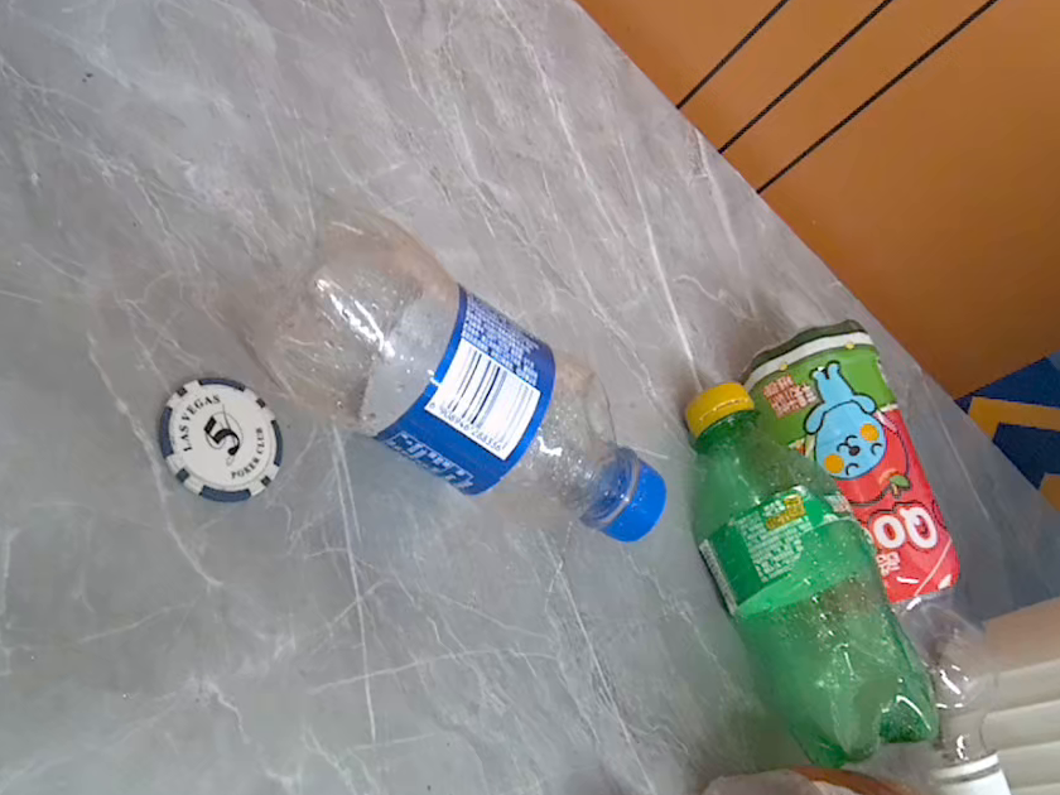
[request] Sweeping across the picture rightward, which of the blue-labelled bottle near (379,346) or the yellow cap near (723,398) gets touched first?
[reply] the blue-labelled bottle
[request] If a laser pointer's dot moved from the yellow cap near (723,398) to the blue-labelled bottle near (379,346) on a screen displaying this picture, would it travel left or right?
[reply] left
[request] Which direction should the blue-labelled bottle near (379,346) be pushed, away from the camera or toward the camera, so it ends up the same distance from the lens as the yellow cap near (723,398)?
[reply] away from the camera
